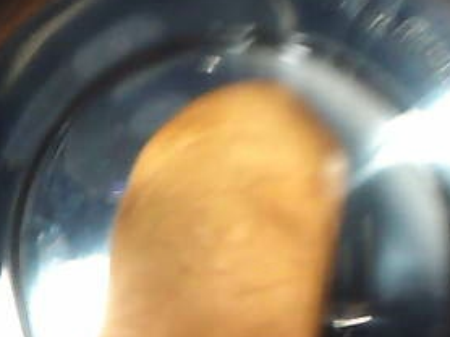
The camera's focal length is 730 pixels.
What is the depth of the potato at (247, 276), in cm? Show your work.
Real span: about 5.0 cm
Opposite edges: (111, 252), (327, 291)
Span in the image = sqrt((327 - 111)^2 + (291 - 252)^2) = 219 px
Depth = focal length * real span / span in the image = 730 * 5.0 / 219 = 16.7 cm
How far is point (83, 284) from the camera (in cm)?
21.9
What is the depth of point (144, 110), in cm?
22.7
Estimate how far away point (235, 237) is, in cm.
16.1
